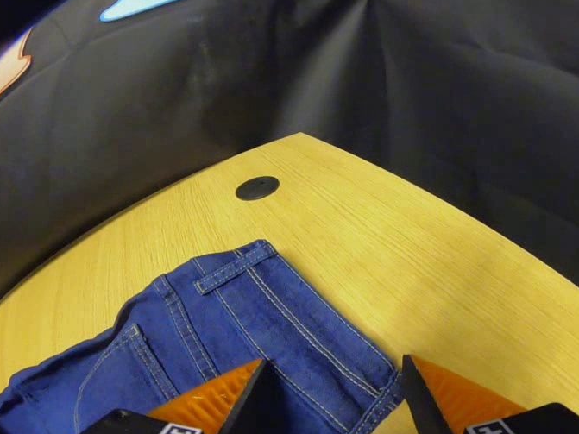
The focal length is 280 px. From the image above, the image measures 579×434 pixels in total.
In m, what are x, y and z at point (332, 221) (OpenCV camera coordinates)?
(0.039, 0.004, 0.246)

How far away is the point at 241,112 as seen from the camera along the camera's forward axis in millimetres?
390

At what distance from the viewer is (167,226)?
0.283 metres

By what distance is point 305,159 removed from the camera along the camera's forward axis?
371mm

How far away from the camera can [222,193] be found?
322mm

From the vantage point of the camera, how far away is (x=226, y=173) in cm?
36.8

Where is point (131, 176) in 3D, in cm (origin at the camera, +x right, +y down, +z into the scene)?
(-21.7, -6.8, 32.8)

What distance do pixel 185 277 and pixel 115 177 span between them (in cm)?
21.8

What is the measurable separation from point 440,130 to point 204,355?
0.562 metres

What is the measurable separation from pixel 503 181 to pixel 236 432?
22.77 inches

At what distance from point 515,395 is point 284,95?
50.0cm

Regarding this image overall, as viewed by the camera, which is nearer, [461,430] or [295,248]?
[461,430]

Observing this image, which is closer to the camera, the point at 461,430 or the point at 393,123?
the point at 461,430

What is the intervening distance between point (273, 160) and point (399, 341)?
12.35 inches

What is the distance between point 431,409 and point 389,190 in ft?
0.809

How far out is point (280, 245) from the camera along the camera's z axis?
0.746ft

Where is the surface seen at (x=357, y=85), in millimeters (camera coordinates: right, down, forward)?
(119, -298, 476)

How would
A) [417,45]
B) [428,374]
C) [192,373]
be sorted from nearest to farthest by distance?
[428,374] → [192,373] → [417,45]

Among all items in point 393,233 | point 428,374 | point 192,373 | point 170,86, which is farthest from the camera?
point 170,86

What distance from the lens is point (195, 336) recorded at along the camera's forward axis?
0.531 feet

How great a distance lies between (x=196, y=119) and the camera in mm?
345

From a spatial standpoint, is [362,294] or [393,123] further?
[393,123]

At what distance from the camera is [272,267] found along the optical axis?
203 mm
